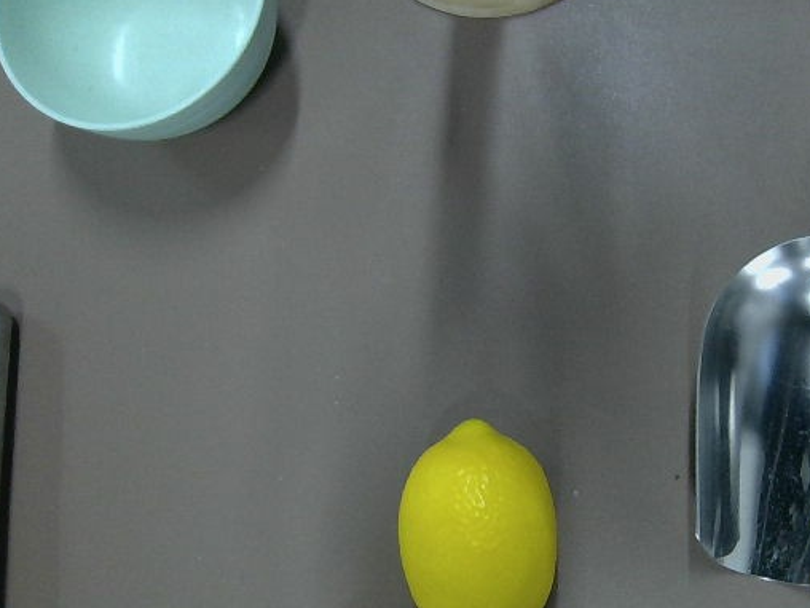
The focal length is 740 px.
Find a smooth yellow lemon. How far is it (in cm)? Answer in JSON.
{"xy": [475, 503], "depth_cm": 28.0}
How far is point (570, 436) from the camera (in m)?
0.340
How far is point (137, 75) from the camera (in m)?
0.386
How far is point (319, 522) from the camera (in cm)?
34.8
